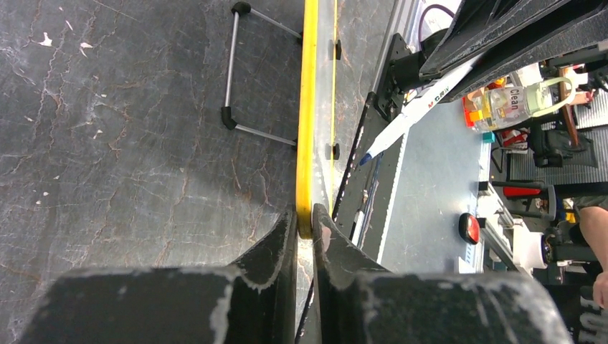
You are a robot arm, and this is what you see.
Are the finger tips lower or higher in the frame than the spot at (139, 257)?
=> The finger tips are higher in the frame.
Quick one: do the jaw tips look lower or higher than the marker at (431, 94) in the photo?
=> In the photo, the jaw tips appear lower than the marker at (431, 94).
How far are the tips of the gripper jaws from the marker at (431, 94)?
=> The marker at (431, 94) is located 87 mm from the end effector's fingertips.
